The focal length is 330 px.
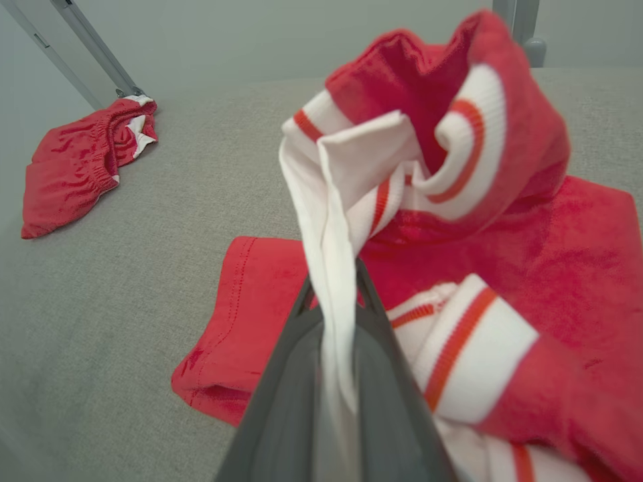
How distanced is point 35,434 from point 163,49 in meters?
0.82

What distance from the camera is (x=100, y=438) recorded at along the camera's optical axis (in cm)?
21.9

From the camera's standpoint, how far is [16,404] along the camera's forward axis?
25.7 cm

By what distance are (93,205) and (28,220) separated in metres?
0.07

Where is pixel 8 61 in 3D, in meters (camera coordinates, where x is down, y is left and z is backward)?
(-0.364, 0.633, -0.633)

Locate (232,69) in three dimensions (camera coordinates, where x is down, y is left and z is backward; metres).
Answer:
(-0.402, 0.208, -0.765)

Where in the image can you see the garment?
[566, 268]

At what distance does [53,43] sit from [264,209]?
31.38 inches

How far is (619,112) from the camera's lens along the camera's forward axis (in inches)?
9.62

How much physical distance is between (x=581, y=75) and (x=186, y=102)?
1.524 ft

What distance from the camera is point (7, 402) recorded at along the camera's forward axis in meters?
0.26

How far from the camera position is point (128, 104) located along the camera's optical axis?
0.44m

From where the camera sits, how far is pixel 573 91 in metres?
0.27

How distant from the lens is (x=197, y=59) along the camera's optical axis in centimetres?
77.2

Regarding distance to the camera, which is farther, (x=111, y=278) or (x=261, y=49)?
(x=261, y=49)

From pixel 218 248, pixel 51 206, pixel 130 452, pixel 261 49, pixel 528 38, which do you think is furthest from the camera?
pixel 261 49

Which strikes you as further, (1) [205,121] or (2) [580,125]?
(1) [205,121]

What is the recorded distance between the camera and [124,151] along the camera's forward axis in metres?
0.41
